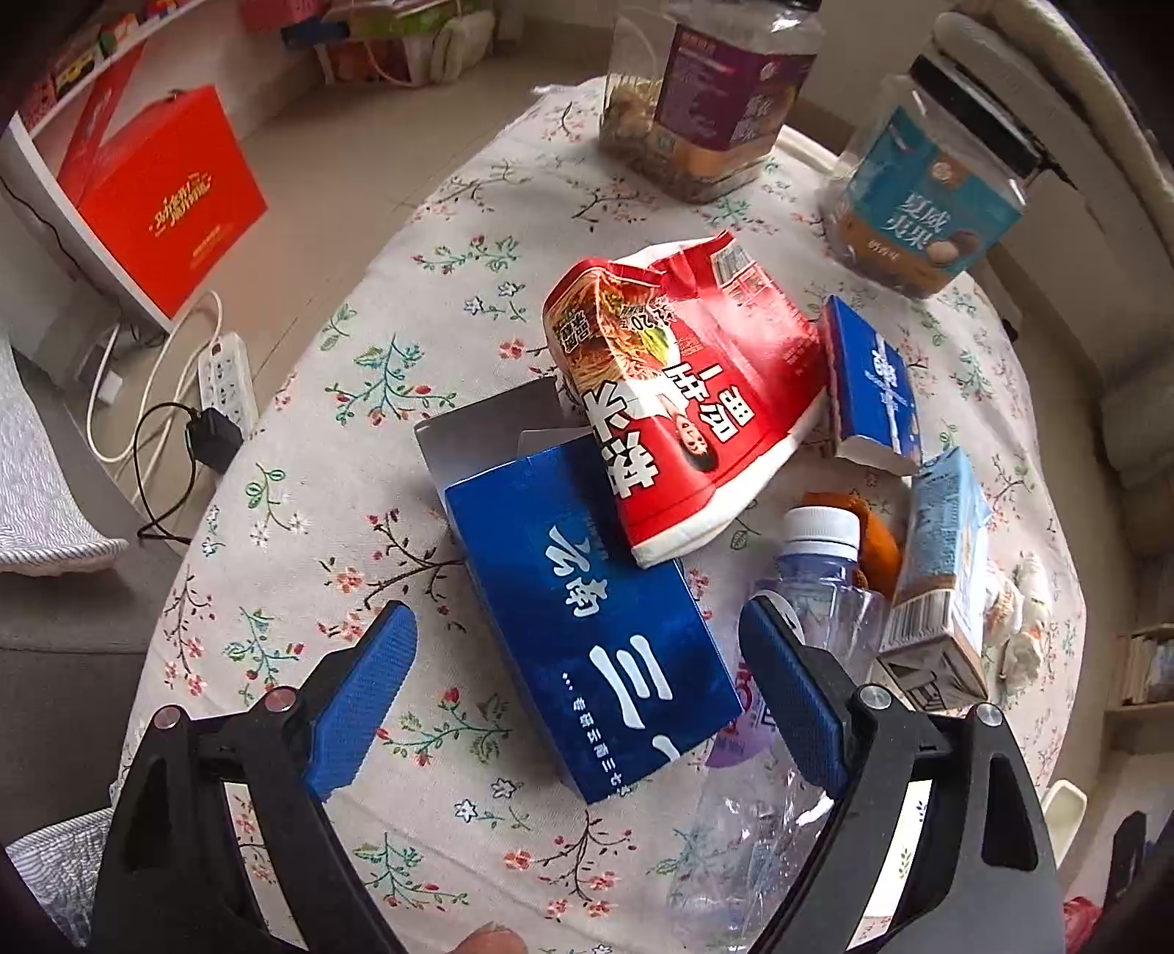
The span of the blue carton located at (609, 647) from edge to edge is fifty-six millimetres.
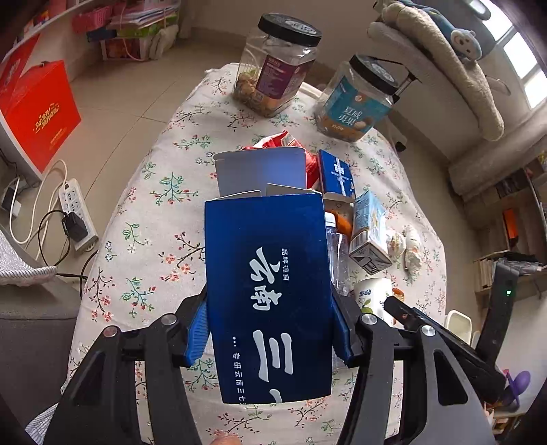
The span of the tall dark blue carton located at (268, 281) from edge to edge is fifty-five millimetres.
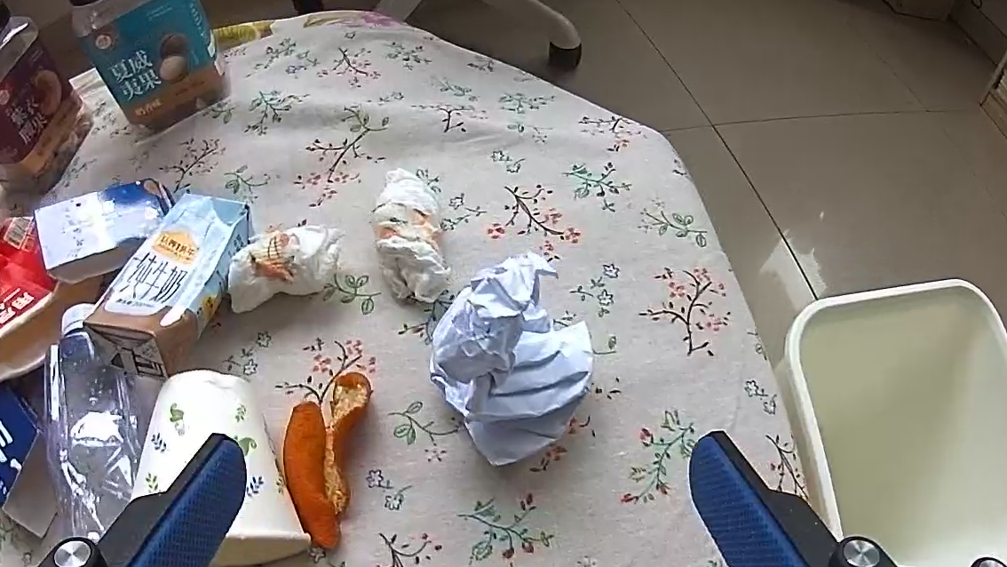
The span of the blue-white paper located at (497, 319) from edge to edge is sixty-three millimetres.
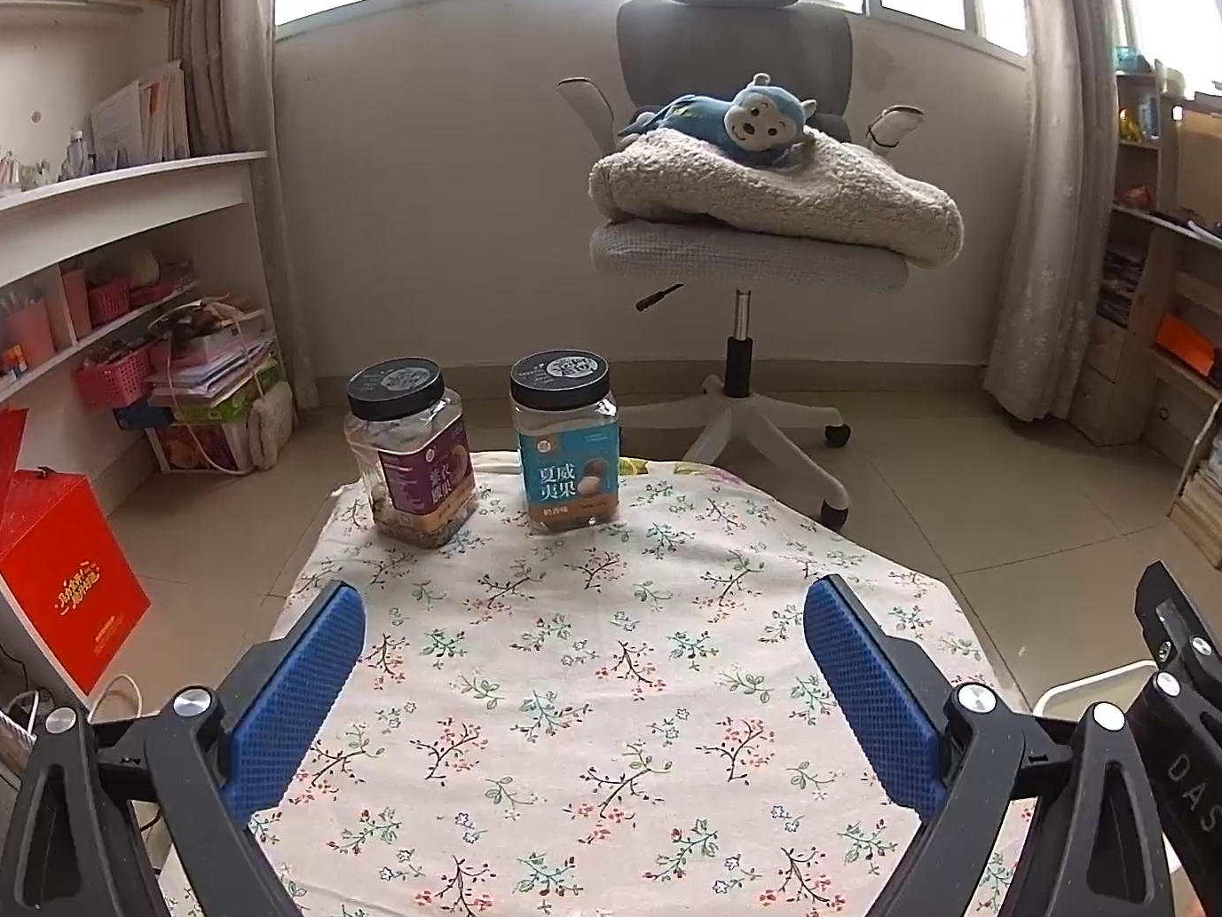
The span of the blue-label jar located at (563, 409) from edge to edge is ninety-two millimetres.
